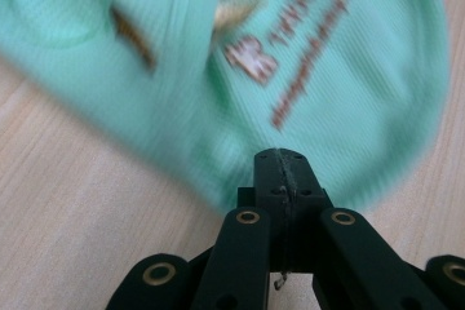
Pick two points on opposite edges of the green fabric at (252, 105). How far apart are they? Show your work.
True size ≈ 17.2 cm
Edges: (67, 105), (442, 105)
Apparent size = 442 − 67 = 375 px
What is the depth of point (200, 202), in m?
0.10
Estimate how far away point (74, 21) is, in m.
0.10
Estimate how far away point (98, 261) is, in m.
0.10
